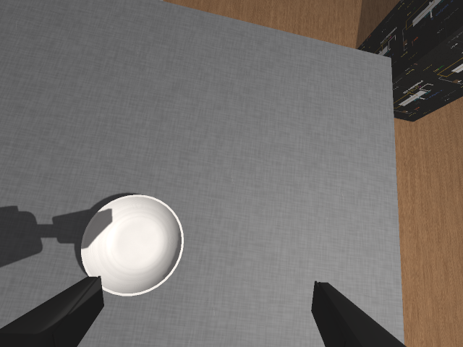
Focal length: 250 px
How far is the fingertip position from the bowl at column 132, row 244 in m? Format: JSON Answer: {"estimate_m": 0.295}
What offset, measured in the gripper's frame, separates the fingertips from the point at column 67, row 105 in m? Format: JSON Use signs: + is right and down and forward. Answer: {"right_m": -0.265, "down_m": -0.097, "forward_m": 0.327}
In camera terms, does the TCP go up or down to point at the point at column 262, row 320? Format: JSON Answer: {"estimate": "down"}
